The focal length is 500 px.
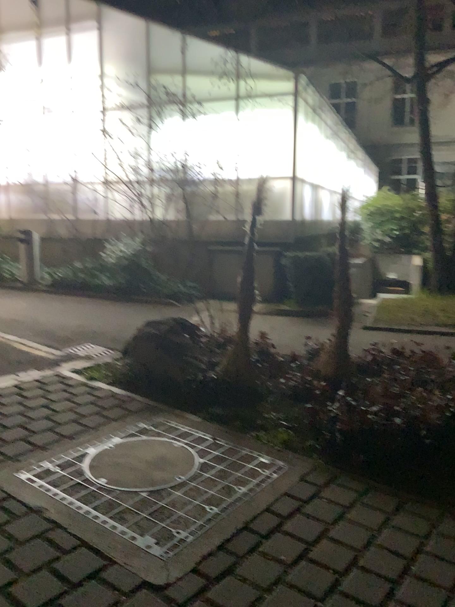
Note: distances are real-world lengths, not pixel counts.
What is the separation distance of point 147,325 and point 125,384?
0.62 m

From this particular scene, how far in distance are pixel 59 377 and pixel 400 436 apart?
9.31 feet

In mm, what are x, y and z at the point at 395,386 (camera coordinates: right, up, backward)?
(1115, -591, -3328)

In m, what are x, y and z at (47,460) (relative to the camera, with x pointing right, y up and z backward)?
(-1.07, -0.97, -3.02)

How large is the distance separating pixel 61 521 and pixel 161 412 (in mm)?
1452

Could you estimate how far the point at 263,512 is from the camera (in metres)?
2.60

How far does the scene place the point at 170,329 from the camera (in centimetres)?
453

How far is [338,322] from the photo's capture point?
436 cm

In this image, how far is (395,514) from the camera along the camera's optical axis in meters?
2.62

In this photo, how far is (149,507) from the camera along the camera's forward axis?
257 centimetres

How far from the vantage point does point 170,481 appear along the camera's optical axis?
2826mm

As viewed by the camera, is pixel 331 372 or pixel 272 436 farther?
pixel 331 372

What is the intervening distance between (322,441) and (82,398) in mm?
1920

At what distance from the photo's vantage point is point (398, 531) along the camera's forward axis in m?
2.48

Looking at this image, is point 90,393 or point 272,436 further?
point 90,393

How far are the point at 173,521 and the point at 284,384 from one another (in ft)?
6.43

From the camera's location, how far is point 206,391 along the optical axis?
4.18 m

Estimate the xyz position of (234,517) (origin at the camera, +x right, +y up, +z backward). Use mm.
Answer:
(41, -1106, -2539)

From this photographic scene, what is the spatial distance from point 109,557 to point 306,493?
1.12m

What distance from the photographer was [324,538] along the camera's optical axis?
240 centimetres
